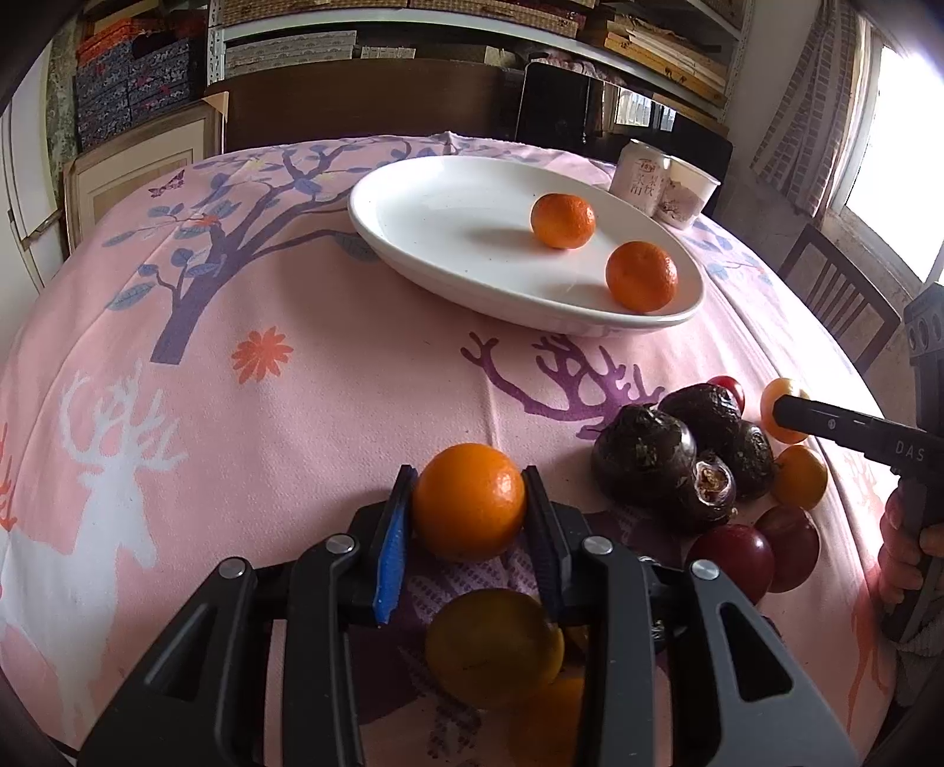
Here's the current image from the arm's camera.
- In the image, is the white plate at (450, 222) up or down from the orange fruit at (470, 491)?
- up
- When the white plate at (450, 222) is moved over to the orange fruit at (470, 491), does it end up farther from the camera or closer to it?
- closer
- Is the orange fruit at (470, 491) narrow enough for the fingers, given they open to 43 millimeters? Return a boolean.
- true
